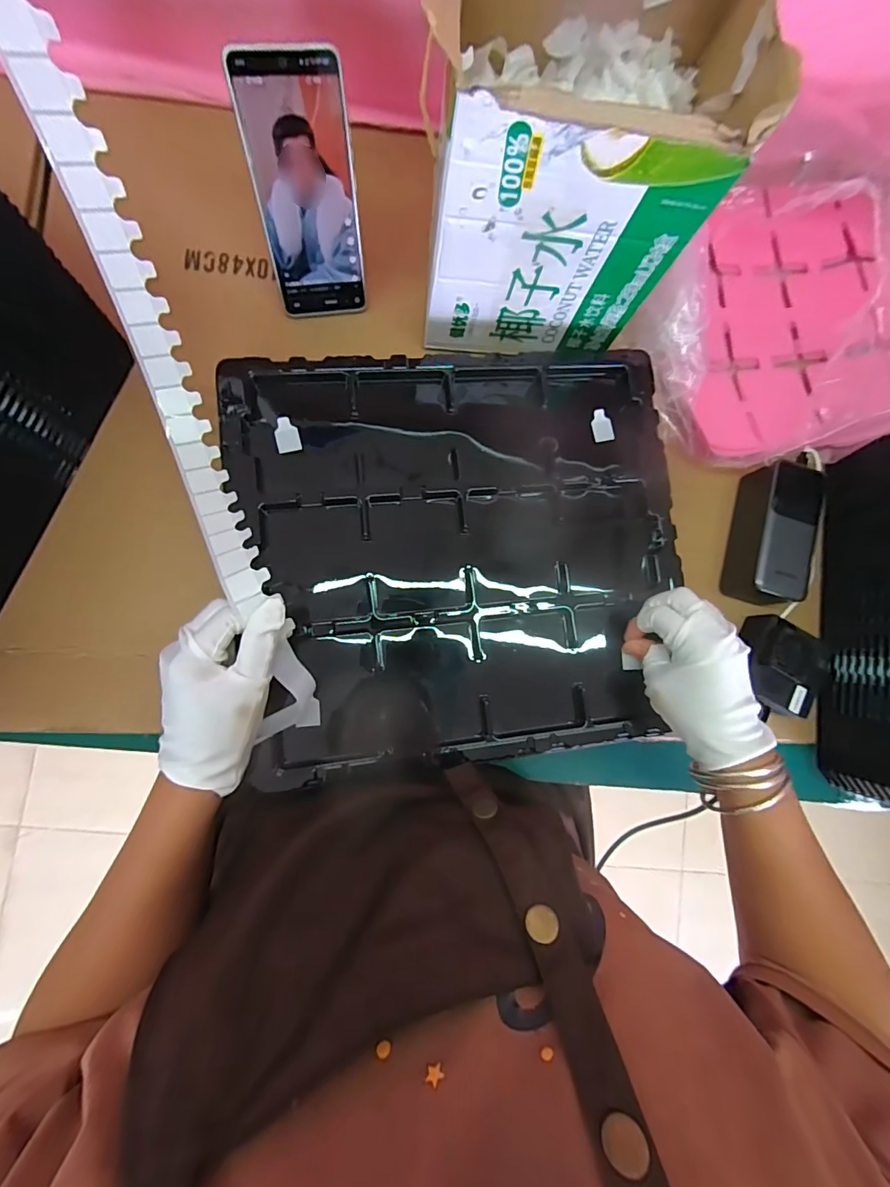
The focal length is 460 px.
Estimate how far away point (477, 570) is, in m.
0.370
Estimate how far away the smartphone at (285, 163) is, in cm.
37.0
